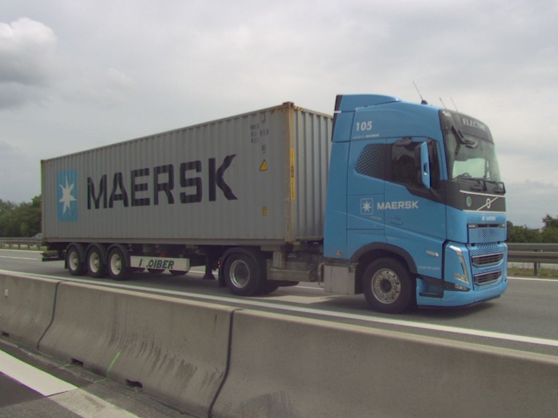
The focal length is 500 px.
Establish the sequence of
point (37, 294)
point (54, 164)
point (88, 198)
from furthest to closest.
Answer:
point (54, 164), point (88, 198), point (37, 294)

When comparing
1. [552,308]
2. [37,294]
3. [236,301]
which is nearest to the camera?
[37,294]

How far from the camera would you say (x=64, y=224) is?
17308 millimetres

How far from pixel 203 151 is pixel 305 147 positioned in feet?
10.4

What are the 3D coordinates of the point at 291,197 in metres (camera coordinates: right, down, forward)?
(0.26, -0.23, 10.13)

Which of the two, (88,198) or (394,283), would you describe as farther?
(88,198)

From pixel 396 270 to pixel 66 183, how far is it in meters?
12.2

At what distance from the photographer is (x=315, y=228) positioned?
9705mm

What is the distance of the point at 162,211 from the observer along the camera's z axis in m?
13.3

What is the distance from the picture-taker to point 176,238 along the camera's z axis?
42.3 feet

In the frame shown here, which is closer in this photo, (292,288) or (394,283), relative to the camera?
(394,283)

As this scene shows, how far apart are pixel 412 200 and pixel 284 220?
8.75 feet

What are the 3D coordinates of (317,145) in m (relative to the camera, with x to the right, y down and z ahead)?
(0.76, -1.19, 9.76)

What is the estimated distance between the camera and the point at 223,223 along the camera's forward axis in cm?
1163

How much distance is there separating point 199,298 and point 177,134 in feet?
14.0

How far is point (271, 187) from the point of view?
34.7ft

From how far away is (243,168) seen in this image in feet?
39.0

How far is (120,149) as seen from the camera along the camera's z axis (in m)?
14.8

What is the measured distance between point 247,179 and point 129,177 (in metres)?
4.38

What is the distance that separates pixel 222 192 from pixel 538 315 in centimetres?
694

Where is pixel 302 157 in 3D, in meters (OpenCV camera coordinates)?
(0.46, -0.98, 9.98)

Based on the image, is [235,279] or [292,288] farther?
[235,279]

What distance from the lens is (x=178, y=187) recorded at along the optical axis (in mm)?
12860
